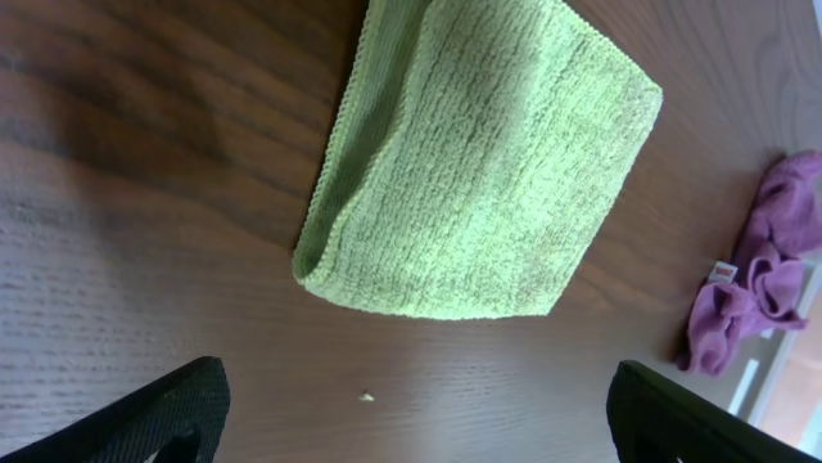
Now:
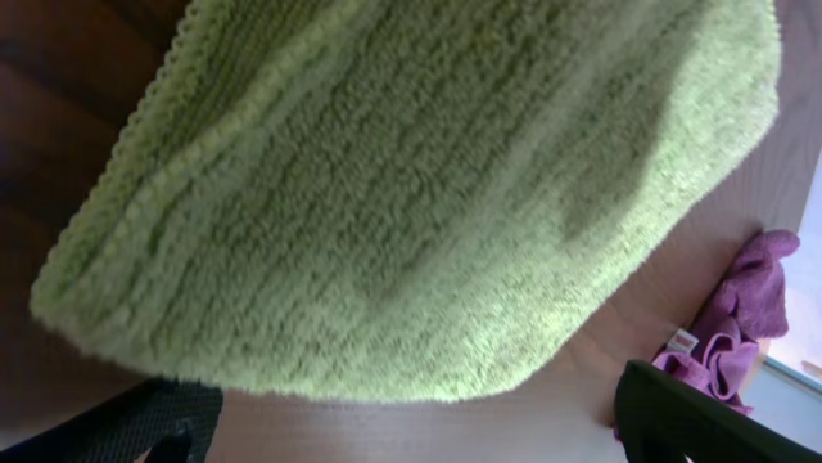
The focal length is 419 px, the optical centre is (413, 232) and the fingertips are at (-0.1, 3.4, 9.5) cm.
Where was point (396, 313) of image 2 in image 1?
[448, 263]
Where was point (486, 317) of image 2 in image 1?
[504, 261]
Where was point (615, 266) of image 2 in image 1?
[587, 214]
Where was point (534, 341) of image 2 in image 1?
[546, 275]
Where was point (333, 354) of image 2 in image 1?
[420, 289]
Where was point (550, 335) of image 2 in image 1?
[557, 269]
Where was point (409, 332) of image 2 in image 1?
[458, 274]
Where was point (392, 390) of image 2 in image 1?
[457, 310]
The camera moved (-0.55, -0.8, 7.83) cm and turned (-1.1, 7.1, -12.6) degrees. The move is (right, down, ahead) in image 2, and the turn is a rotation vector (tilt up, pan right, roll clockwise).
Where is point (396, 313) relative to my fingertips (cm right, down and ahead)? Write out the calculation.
Match in image 1: (448, 263)
Lens distortion: small
Corrected for the turn = (448, 263) rotated by (1.1, -7.1, 12.6) degrees = (390, 256)
Disparity in y = 256 - 313 = -57 px
Pixels from centre = 256 - 232 = 24 px
Depth = (focal length × move down - pixels from centre × move ahead) / disparity = (419 × (-0.8) - 24 × 7.83) / (-57) = (-335.2 - 187.92) / (-57) = -523.12 / (-57) = 9.2 cm
Right of the camera = (x - centre x) × depth / focal length = (396 - 413) × 9.2 / 419 = -0.4 cm
Down from the camera = (y - centre y) × depth / focal length = (313 - 232) × 9.2 / 419 = 1.8 cm
From the fingertips = (right, down, depth) - fingertips = (-0.4, 1.8, 9.2) - (-0.1, 3.4, 9.5) = (-0.3, -1.6, -0.3) cm
Would the fingertips close on that exact spot? maybe
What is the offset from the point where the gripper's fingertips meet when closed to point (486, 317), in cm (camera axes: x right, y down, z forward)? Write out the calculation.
Match in image 1: (504, 261)
Lens distortion: small
Corrected for the turn = (504, 261) rotated by (1.1, -7.1, 12.6) degrees = (444, 266)
Disparity in y = 266 - 317 = -51 px
Pixels from centre = 266 - 232 = 34 px
Depth = (focal length × move down - pixels from centre × move ahead) / disparity = (419 × (-0.8) - 34 × 7.83) / (-51) = (-335.2 - 266.22) / (-51) = -601.42 / (-51) = 11.8 cm
Right of the camera = (x - centre x) × depth / focal length = (486 - 413) × 11.8 / 419 = 2.1 cm
Down from the camera = (y - centre y) × depth / focal length = (317 - 232) × 11.8 / 419 = 2.4 cm
From the fingertips = (right, down, depth) - fingertips = (2.1, 2.4, 11.8) - (-0.1, 3.4, 9.5) = (2.2, -1.0, 2.3) cm
Would the fingertips close on that exact spot? no
